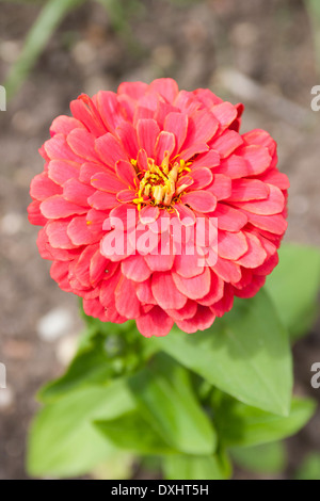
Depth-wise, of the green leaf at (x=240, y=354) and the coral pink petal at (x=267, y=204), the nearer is the coral pink petal.
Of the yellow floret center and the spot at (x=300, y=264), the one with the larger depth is the spot at (x=300, y=264).
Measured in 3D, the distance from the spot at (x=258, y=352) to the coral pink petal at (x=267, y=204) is 7 centimeters.
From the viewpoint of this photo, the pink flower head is 26 centimeters away.
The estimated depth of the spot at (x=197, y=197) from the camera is 25 centimeters.
